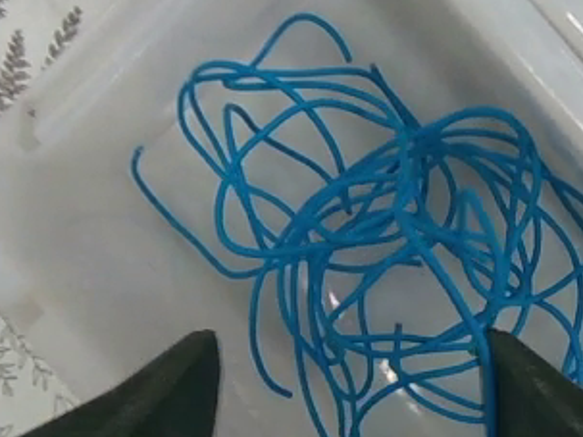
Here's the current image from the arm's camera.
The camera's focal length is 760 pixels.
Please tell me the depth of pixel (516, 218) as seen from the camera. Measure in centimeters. approximately 20.6 cm
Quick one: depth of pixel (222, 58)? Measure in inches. approximately 8.5 in
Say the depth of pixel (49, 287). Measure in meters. approximately 0.164 m
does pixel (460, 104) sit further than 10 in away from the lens no
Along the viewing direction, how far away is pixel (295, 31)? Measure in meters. approximately 0.221 m
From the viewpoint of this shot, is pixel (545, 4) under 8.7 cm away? no
